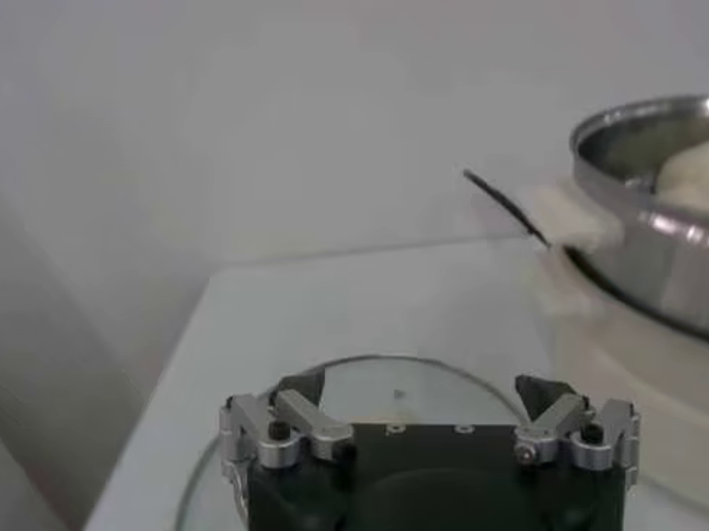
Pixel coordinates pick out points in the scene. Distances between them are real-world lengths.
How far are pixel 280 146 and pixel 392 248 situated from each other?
0.666ft

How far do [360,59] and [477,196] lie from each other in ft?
0.758

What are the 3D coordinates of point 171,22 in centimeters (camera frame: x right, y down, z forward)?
(-19.8, -26.4, 53.3)

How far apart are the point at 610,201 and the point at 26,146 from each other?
647mm

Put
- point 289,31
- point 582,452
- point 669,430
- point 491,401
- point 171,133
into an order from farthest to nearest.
point 171,133 → point 289,31 → point 491,401 → point 669,430 → point 582,452

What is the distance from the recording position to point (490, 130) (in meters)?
0.588

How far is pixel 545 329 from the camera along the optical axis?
1.626 ft

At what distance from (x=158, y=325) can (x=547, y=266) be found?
0.581 metres

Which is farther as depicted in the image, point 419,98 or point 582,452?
point 419,98

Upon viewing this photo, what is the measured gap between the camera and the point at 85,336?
73.9 cm

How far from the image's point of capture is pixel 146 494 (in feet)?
1.280

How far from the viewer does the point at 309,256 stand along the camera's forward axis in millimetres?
676

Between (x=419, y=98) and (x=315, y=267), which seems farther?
(x=315, y=267)

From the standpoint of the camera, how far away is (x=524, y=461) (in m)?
0.142

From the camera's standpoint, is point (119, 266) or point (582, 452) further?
point (119, 266)

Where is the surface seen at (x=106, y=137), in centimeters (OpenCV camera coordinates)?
(-29.8, -15.4, 59.9)

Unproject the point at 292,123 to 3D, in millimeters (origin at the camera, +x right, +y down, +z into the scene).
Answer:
(-74, -173, 588)

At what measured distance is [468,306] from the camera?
1.783 feet

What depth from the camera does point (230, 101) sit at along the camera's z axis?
0.576 meters

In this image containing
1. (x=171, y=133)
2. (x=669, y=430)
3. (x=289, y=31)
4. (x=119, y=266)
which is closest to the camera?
(x=669, y=430)

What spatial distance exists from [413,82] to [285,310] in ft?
1.024

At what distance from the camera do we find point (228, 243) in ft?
2.187

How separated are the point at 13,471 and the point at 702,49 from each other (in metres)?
1.036
